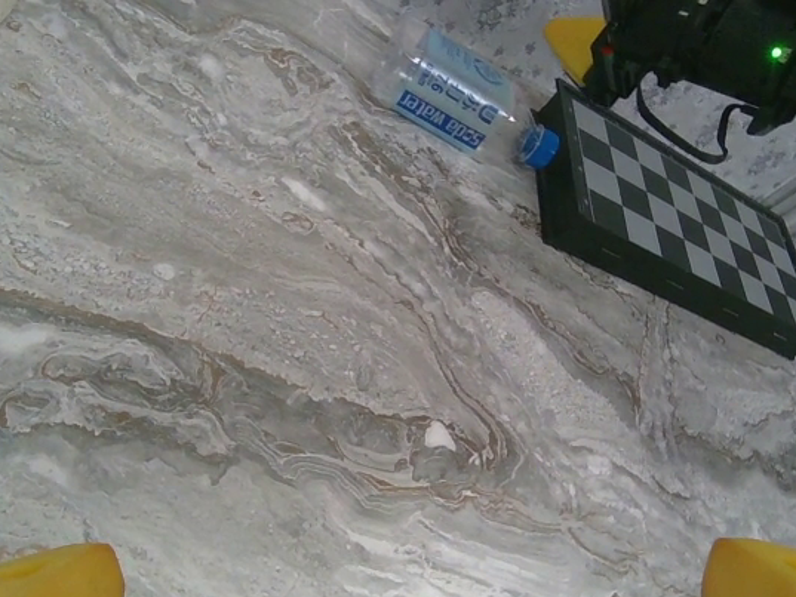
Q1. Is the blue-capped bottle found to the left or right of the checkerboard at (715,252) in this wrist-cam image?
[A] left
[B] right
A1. [A] left

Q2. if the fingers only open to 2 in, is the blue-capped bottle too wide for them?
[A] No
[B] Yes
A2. [B] Yes

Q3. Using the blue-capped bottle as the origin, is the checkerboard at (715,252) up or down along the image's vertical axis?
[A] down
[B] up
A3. [A] down

